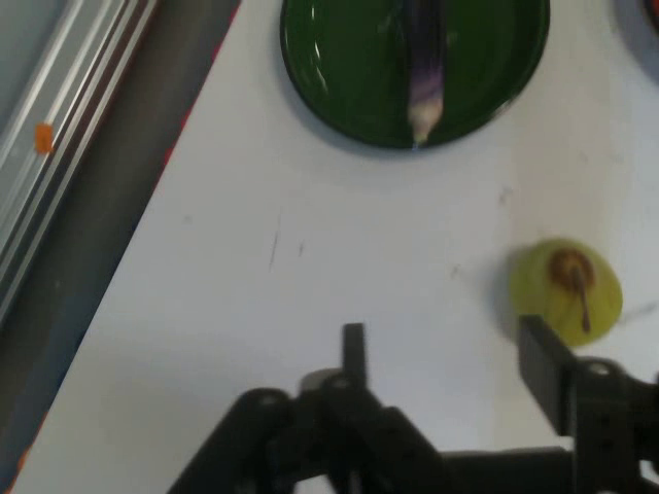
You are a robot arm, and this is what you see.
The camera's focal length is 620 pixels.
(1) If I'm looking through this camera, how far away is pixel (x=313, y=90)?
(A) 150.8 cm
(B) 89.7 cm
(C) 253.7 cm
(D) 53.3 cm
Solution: D
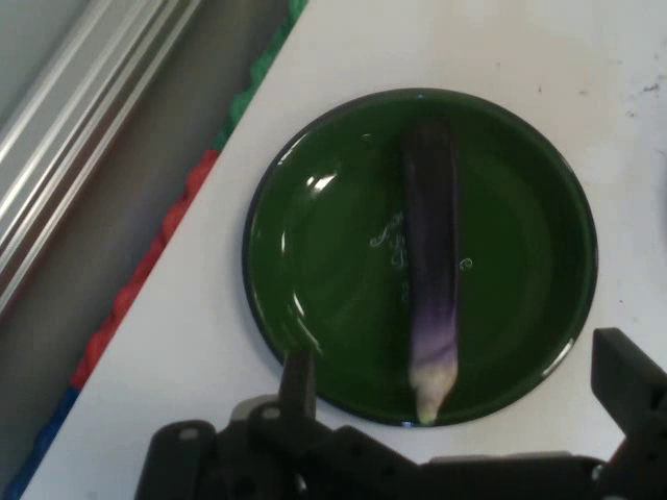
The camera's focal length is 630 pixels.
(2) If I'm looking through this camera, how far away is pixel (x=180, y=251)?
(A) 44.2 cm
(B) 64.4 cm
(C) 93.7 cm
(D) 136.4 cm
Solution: A
